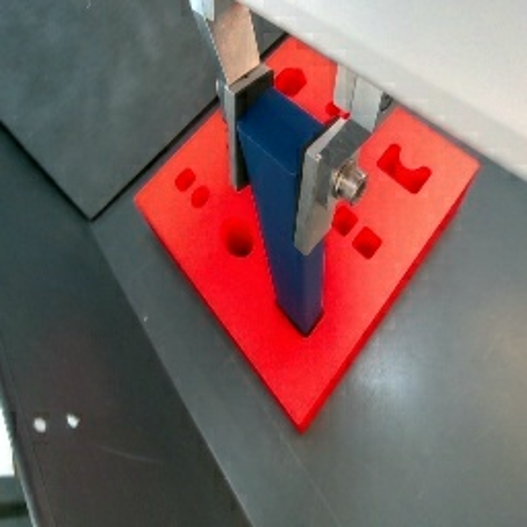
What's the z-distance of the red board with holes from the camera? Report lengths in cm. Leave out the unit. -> 29.0
